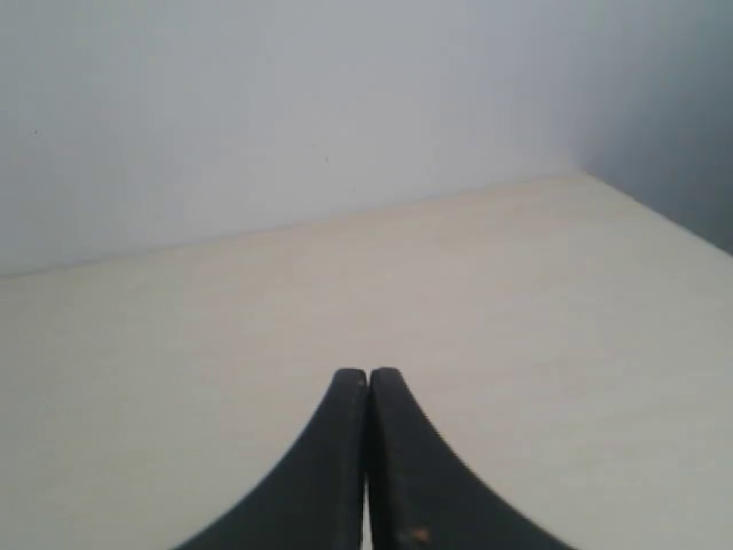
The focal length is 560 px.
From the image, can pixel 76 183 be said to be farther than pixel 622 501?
Yes

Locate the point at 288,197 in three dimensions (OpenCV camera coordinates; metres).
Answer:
(-0.092, -0.065, 0.674)

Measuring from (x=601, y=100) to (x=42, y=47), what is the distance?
1.995ft

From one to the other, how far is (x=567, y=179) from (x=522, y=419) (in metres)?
0.435

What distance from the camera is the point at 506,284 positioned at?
541 mm

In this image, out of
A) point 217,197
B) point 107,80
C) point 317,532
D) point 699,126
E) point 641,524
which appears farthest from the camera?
point 699,126

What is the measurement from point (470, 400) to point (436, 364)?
46 mm

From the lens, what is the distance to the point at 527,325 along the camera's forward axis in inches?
18.99

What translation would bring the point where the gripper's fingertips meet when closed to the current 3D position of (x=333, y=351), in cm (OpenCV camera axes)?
(-2.6, 5.2, 35.7)

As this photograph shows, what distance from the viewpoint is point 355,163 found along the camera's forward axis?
2.187ft

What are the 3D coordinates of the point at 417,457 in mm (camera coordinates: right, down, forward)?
(8, 30, 82)

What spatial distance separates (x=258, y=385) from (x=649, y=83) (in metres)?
0.581

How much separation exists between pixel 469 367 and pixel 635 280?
0.199m

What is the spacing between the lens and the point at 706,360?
427mm

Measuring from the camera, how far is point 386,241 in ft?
2.108

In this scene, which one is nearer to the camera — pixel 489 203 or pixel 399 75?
pixel 399 75

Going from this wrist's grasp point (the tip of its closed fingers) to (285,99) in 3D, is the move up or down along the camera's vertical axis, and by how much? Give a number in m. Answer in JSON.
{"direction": "up", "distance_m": 0.196}

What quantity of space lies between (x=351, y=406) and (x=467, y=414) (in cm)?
32.5

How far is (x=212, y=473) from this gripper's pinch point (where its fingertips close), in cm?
29.9

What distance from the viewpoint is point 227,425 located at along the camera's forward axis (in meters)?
0.415

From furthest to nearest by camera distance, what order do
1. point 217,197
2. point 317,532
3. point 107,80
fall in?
point 217,197, point 107,80, point 317,532

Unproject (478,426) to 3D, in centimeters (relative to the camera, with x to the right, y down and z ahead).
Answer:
(7.8, 12.0, 39.0)

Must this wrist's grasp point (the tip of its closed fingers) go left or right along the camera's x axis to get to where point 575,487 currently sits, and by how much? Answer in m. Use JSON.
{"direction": "right", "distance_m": 0.127}

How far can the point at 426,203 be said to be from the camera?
2.358 ft

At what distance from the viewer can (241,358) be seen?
1.582 ft

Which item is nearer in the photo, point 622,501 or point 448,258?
point 622,501

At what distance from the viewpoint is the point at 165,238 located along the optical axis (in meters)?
0.671
